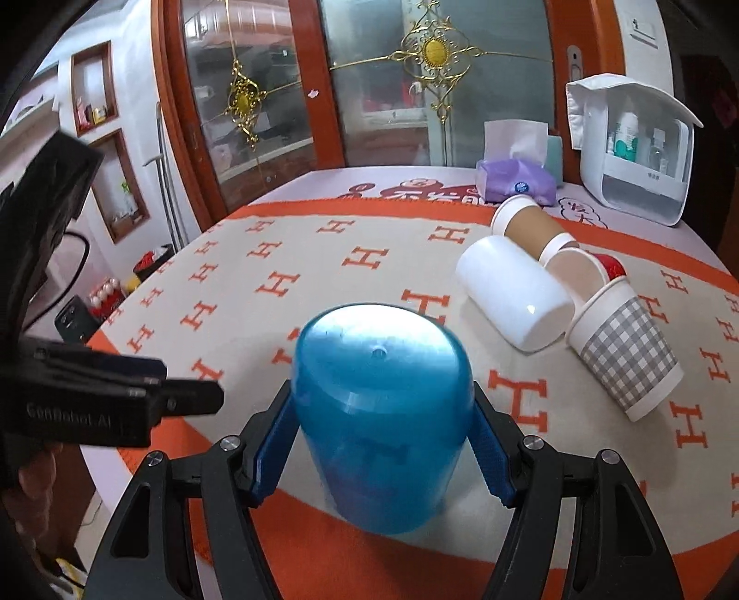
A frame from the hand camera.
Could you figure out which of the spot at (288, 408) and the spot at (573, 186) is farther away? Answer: the spot at (573, 186)
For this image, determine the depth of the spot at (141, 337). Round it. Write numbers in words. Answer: twenty-nine centimetres
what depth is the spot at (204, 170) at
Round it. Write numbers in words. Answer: ninety-nine centimetres
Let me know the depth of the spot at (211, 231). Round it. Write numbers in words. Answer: fifty-five centimetres
